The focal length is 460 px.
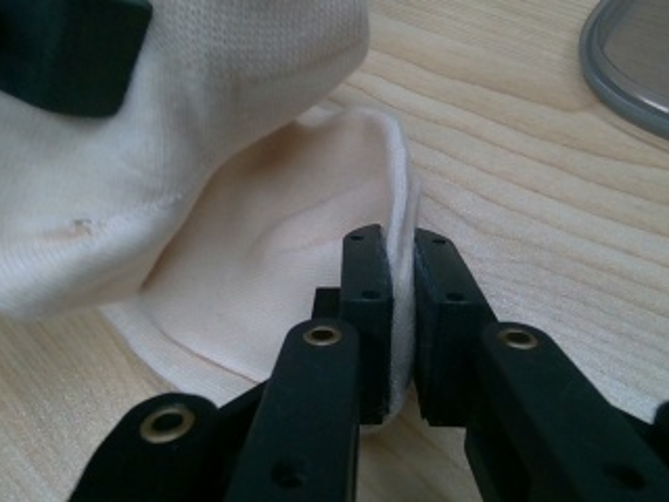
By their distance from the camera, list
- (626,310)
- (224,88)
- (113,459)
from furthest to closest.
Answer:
1. (626,310)
2. (224,88)
3. (113,459)

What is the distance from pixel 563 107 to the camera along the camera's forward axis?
138mm

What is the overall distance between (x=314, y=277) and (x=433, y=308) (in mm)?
39

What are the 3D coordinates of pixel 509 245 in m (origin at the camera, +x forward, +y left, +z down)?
(0.116, -0.045, -0.001)

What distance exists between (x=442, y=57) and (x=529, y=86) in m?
0.03

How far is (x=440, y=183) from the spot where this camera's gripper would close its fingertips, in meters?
0.04

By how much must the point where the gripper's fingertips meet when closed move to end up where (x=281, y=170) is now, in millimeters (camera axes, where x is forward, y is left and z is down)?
(10, 28, -28)

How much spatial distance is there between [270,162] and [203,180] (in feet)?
0.10

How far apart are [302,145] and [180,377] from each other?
66 millimetres

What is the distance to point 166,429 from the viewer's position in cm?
5.8

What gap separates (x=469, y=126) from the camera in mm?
139

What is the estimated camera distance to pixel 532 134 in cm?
13.3

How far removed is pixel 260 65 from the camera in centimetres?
8.3

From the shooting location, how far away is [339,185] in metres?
0.12

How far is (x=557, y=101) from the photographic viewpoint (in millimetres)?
139

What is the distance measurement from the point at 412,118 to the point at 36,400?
12.8 centimetres

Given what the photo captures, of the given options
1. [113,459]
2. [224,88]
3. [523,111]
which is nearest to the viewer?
[113,459]

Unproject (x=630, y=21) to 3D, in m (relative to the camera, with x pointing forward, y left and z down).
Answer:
(0.150, -0.102, -0.079)

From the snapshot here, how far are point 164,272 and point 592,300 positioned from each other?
10.2 cm

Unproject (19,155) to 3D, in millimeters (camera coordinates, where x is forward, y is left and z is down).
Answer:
(85, 57, -17)

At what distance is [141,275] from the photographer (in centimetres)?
10.8

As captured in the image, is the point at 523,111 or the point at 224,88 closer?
the point at 224,88

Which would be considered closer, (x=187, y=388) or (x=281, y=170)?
(x=187, y=388)

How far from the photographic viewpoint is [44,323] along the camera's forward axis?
0.12 m

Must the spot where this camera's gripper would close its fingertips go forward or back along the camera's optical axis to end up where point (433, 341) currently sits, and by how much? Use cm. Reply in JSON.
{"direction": "back", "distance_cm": 4.1}

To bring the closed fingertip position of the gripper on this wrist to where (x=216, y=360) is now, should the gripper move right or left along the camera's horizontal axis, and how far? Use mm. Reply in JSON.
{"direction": "left", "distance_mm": 40}
